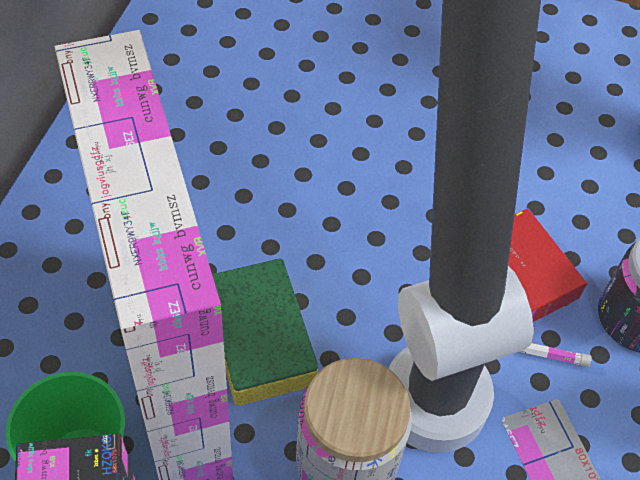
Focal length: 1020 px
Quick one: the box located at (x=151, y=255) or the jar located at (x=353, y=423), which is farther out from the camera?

Looks like the jar.

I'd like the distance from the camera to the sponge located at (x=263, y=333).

Maybe 32.9 inches.

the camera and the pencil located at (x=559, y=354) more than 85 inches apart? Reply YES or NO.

NO.

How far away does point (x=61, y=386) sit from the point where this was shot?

About 30.3 inches from the camera.

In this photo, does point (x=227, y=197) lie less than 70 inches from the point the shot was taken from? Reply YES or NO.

YES.

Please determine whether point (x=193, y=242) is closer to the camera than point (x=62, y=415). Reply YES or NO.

YES.

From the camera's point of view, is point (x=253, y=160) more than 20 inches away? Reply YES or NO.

YES.

